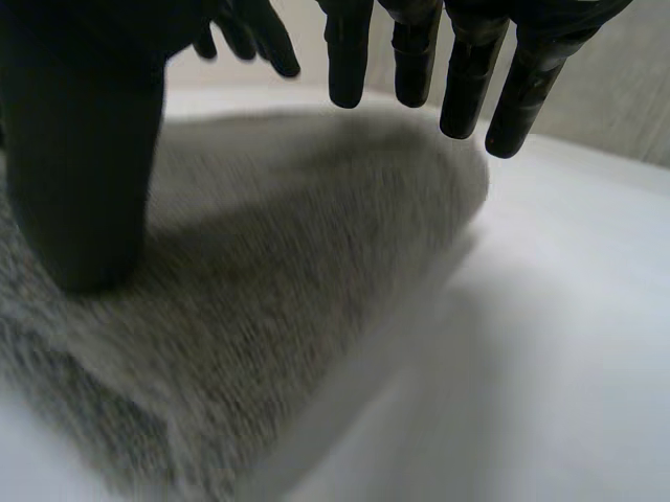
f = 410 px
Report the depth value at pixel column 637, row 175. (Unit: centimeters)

I'd estimate 46.2 centimeters.

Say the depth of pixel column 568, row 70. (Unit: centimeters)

Approximately 56.4 centimeters.

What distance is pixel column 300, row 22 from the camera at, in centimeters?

Approximately 73.4 centimeters.

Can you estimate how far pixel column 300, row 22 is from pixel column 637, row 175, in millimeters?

Close to 581 millimeters.

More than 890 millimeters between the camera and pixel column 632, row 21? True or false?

False.

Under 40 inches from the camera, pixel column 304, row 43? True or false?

True.

